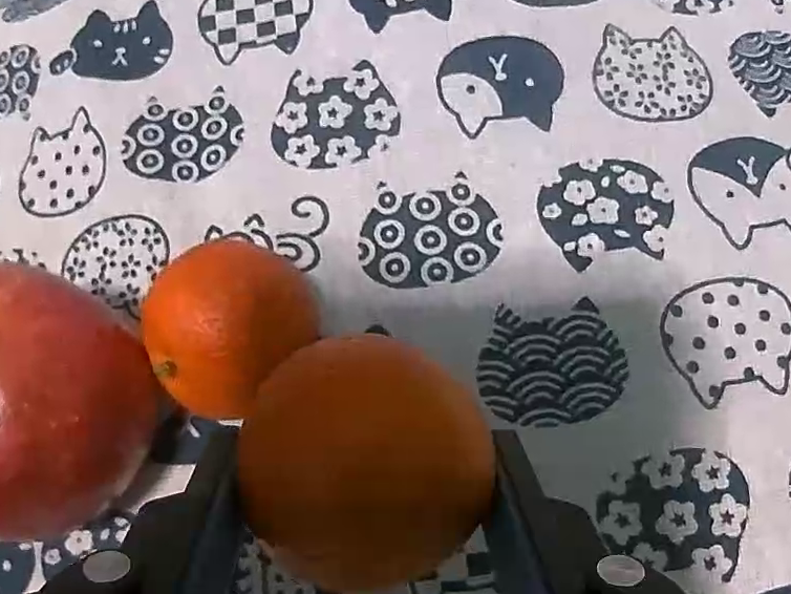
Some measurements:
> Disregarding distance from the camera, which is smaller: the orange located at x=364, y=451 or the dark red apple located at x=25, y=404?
the orange
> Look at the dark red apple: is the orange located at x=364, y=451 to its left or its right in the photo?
right
